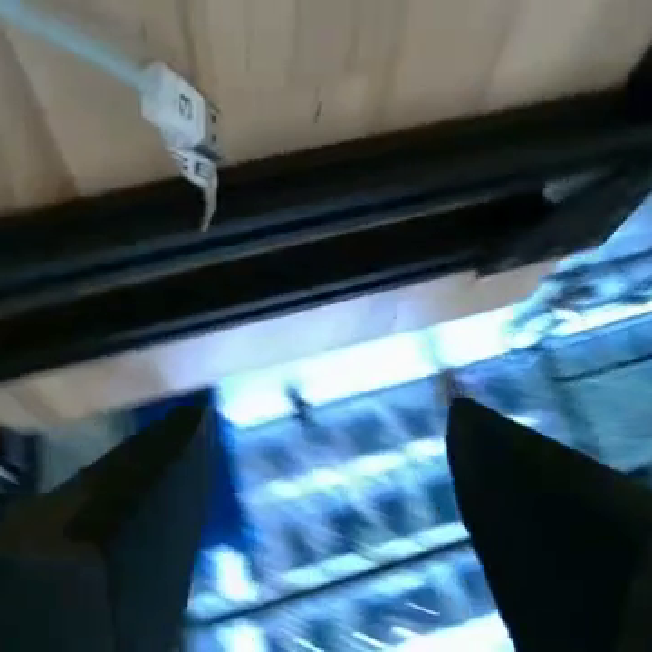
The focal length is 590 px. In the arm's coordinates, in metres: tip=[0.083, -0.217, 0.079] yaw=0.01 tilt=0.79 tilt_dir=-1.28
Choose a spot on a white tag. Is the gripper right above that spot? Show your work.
White tag: pixel (176, 105)
Going straight down, the gripper lands at: (217, 67)
Error right in the picture ~ -0.013 m
Error up in the picture ~ -0.001 m
Picture right, in the arm's axes = (cos(yaw), sin(yaw)) = (cos(0.01), sin(0.01)) = (1.000, 0.010)
Picture up, in the arm's axes = (-sin(yaw), cos(yaw)) = (-0.010, 1.000)
Move = error right * picture right + error up * picture up = -0.013 * (1.000, 0.010) + (-0.001) * (-0.010, 1.000) = (-0.013, -0.001) m
Goal = tip + move = (0.083, -0.217) + (-0.013, -0.001) = (0.070, -0.218) m
Distance to move = sqrt((-0.013)**2 + (-0.001)**2) = 0.013 m
Lined up (within 0.02 m)? 0.013 < 0.02, so yes
